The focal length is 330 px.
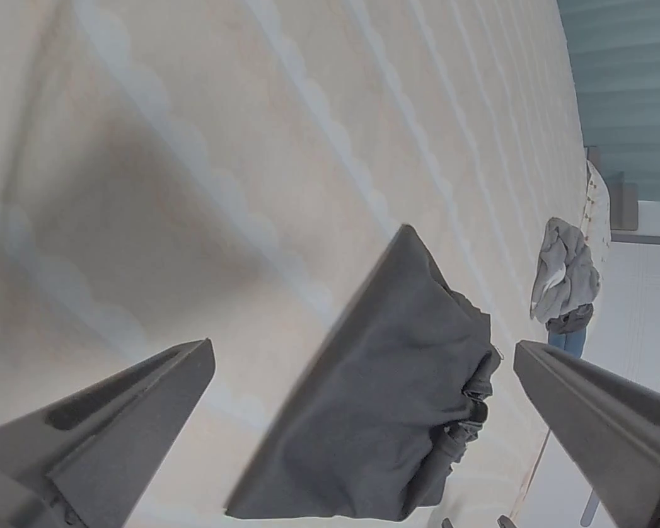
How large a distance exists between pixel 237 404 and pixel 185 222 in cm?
10.0

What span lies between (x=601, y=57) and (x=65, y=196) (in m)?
1.74

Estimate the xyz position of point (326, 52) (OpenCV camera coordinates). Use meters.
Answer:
(-0.004, -0.126, 0.170)

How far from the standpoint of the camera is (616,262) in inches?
48.49

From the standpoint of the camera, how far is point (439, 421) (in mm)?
316

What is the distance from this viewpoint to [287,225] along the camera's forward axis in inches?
6.98

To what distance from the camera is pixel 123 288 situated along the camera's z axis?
0.12m

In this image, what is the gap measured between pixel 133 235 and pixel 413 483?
33.4cm

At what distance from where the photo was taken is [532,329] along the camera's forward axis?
24.95 inches

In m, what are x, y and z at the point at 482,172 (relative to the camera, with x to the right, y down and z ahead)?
(0.174, -0.099, 0.339)

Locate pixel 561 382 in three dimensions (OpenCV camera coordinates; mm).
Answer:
(55, 32, 69)

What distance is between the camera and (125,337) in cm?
12.8

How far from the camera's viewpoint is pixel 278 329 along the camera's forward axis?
18.5cm

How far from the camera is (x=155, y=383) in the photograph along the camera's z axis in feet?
0.24

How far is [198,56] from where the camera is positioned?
4.89 inches

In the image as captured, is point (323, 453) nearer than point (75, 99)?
No

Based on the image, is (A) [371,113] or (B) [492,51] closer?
(A) [371,113]

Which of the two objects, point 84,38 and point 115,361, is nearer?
point 84,38

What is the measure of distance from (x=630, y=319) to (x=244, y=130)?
65.25 inches

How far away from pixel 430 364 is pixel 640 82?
5.379 ft

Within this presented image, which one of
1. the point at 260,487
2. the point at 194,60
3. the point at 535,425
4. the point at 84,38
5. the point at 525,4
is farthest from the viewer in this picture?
the point at 535,425

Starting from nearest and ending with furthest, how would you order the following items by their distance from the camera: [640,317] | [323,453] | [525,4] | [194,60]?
[194,60] < [323,453] < [525,4] < [640,317]

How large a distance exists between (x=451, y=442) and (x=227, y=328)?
0.858 feet
